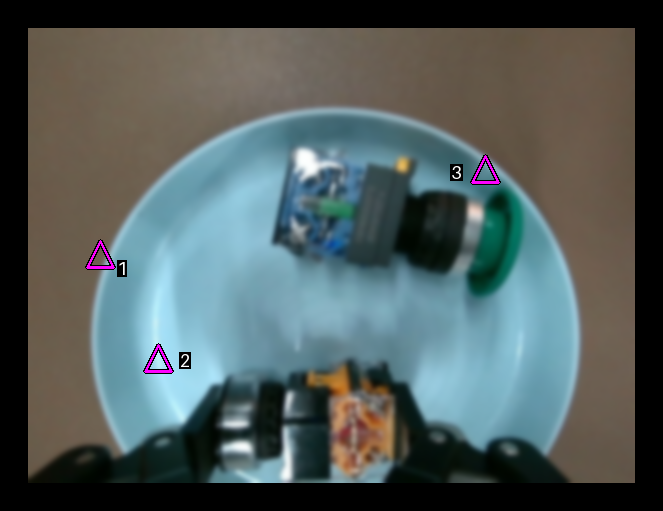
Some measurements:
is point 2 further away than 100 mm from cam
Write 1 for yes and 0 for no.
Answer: 1
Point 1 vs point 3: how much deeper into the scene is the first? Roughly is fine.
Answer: around 27 mm
